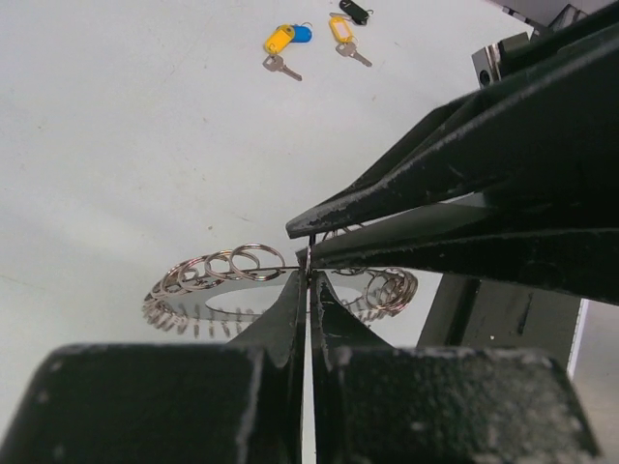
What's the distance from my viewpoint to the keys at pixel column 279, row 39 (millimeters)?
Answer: I'd say 490mm.
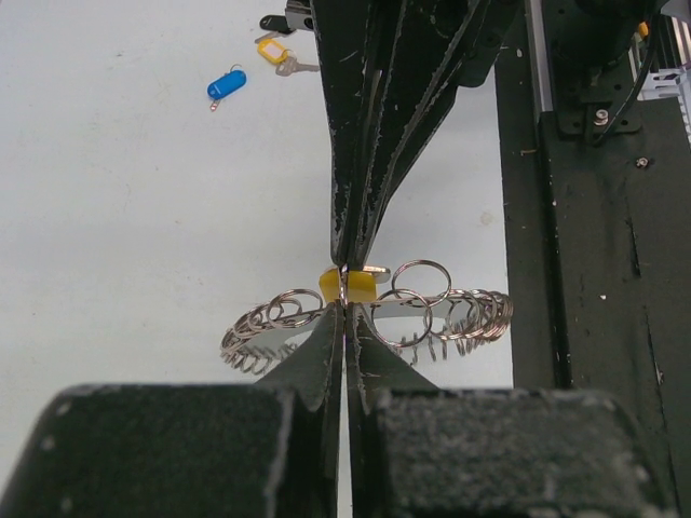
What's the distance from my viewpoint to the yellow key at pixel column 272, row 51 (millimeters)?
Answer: I'd say 496mm.
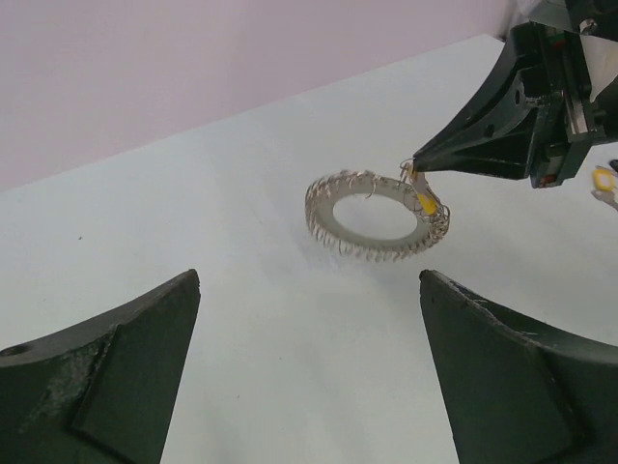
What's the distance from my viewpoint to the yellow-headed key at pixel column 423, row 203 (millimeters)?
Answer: I'd say 320mm.
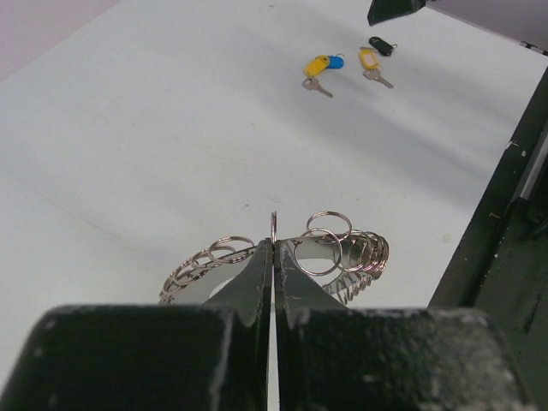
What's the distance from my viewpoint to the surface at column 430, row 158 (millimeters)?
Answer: I'd say 476mm.
